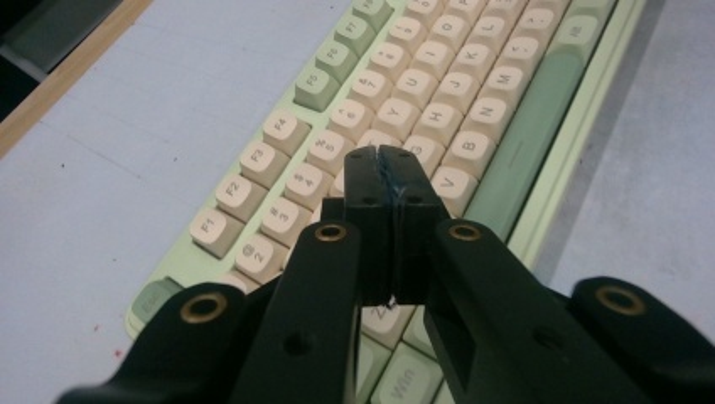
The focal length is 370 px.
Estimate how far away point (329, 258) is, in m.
0.07
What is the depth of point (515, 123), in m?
0.15
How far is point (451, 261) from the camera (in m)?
0.07
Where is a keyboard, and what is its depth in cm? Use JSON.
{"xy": [467, 81], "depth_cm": 16.4}
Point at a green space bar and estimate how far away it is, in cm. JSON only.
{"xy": [503, 191], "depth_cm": 13.9}
